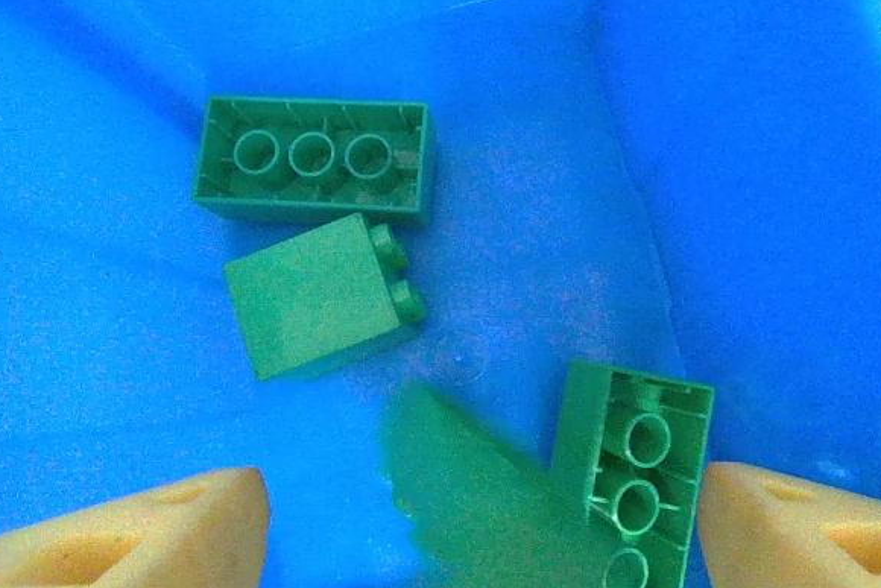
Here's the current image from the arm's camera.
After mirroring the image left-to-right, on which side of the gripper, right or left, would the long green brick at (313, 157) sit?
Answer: Right
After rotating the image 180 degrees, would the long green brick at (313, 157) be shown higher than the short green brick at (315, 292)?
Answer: No
